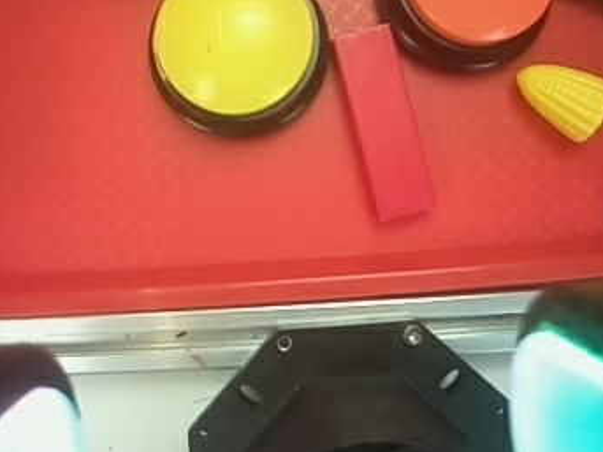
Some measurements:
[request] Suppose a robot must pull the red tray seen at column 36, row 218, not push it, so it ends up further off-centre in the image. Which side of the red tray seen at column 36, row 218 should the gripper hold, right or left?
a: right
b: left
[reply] b
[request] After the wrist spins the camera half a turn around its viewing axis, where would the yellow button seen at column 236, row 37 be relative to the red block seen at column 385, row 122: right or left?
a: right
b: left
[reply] a
